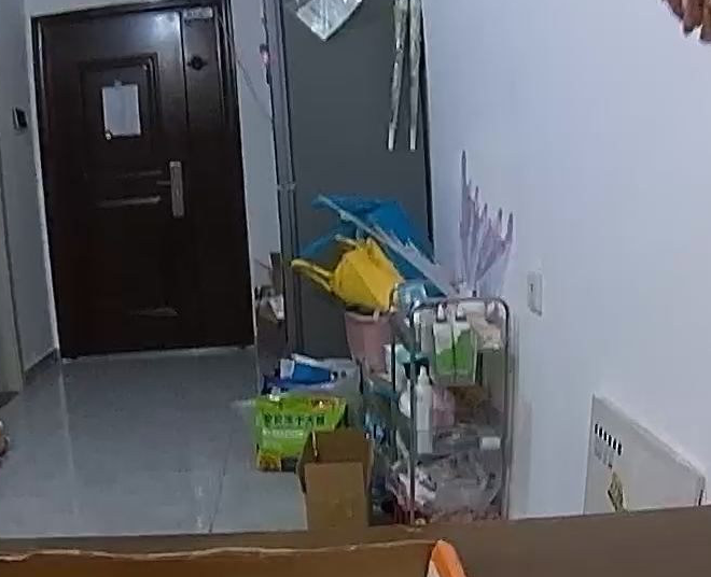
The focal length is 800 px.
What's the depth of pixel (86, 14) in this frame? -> 4.434 m
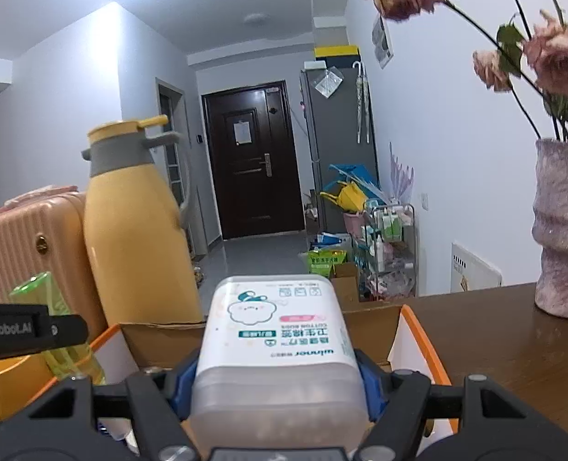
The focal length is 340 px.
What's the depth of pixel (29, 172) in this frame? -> 2.591 m
